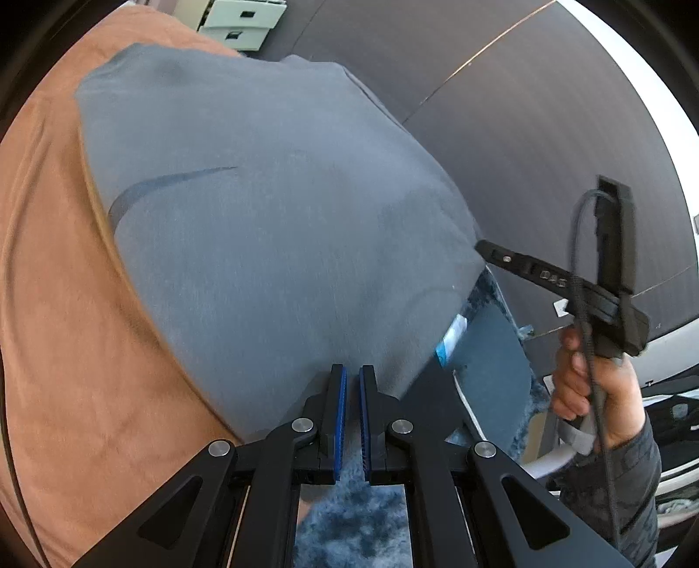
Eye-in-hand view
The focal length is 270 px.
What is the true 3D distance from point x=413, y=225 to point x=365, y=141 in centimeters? Around 8 centimeters, point to point.
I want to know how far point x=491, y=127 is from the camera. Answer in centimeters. Looks like 72 centimeters.
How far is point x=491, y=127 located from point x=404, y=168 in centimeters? I get 86 centimeters.
